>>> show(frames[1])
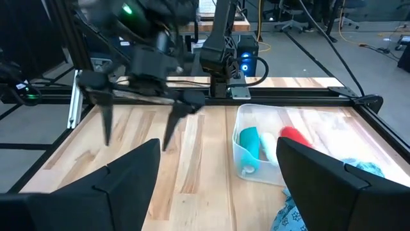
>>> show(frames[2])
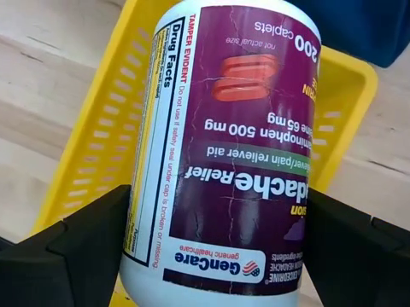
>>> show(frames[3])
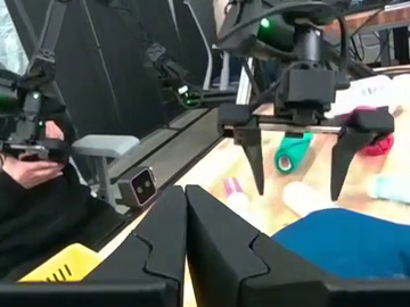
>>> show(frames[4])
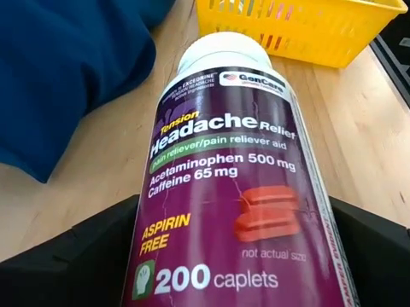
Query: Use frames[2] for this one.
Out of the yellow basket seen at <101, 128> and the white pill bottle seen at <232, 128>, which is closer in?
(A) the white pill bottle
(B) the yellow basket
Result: A
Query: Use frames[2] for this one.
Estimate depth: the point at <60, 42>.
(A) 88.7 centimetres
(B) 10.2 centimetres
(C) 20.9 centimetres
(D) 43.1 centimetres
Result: C
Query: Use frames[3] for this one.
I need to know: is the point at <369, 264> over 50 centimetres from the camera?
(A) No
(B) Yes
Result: A
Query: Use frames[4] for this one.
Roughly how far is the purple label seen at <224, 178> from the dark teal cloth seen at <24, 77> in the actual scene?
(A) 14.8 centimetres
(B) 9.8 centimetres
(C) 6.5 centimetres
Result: B
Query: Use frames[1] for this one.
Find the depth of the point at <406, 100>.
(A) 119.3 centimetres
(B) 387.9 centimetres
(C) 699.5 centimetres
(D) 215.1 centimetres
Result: D
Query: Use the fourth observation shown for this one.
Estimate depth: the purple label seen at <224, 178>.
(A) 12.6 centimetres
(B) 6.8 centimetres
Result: B
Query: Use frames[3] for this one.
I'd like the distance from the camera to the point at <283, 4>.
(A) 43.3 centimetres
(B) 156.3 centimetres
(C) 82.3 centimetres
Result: A
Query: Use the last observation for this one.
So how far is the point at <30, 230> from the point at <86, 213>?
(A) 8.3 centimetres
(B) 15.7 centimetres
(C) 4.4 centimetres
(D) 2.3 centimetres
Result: D
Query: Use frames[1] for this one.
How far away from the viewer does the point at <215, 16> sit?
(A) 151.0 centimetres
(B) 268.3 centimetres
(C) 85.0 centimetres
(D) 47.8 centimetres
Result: D
